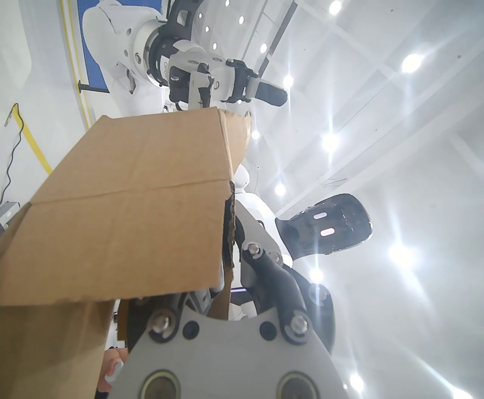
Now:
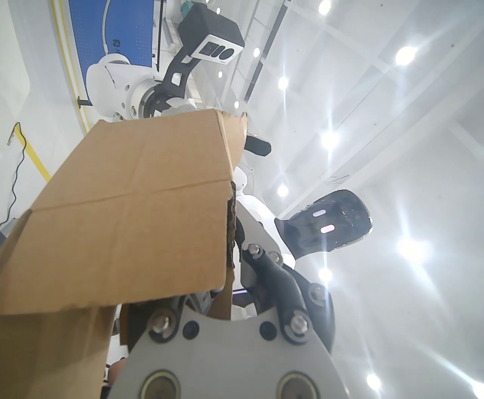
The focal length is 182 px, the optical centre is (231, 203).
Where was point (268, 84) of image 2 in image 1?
[273, 82]
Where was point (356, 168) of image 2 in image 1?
[354, 172]
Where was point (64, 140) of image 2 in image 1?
[62, 124]
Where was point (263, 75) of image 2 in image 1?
[268, 72]
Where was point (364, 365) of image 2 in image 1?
[349, 365]
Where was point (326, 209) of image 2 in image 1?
[327, 212]
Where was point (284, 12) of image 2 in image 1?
[294, 10]
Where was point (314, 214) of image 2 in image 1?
[314, 217]
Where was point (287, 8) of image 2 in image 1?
[297, 5]
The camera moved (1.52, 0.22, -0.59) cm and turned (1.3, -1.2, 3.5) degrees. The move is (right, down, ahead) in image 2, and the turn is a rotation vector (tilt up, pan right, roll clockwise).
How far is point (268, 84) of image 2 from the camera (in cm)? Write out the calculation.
Match in image 1: (273, 82)
Lens distortion: small
Corrected for the turn = (273, 82) rotated by (-1.3, 1.2, -3.5) degrees = (269, 85)
Parallax in x = 269 - 268 = 1 px, too small to triangulate
Estimated depth: about 488.1 cm
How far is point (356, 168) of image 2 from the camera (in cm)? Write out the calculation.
Match in image 1: (354, 172)
Lens distortion: small
Corrected for the turn = (354, 172) rotated by (-1.3, 1.2, -3.5) degrees = (357, 168)
Parallax in x = 357 - 356 = 1 px, too small to triangulate
Estimated depth: about 392.8 cm
